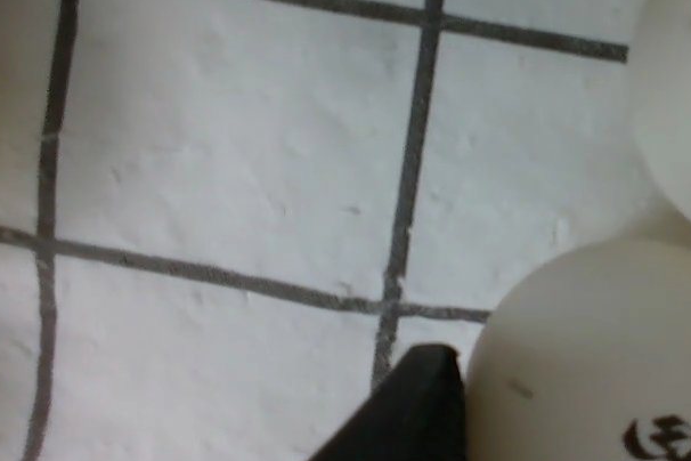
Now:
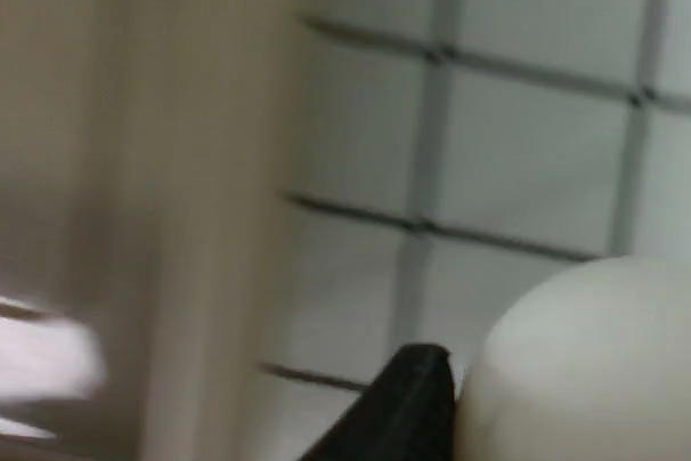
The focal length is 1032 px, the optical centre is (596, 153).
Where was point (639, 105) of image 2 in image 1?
out of view
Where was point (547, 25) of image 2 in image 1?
out of view
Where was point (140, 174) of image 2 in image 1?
out of view
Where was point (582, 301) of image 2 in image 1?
moved
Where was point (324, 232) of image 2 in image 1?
out of view
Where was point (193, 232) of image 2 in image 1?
out of view
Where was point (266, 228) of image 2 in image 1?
out of view
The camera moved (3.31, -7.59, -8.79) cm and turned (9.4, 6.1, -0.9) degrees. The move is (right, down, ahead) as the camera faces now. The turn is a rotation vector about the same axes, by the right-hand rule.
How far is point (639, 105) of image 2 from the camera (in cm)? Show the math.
Same point in image 1: out of view, so can't triangulate
Estimated depth ≈ 22.1 cm
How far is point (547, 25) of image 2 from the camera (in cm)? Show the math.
Same point in image 1: out of view, so can't triangulate
Estimated depth ≈ 21.7 cm
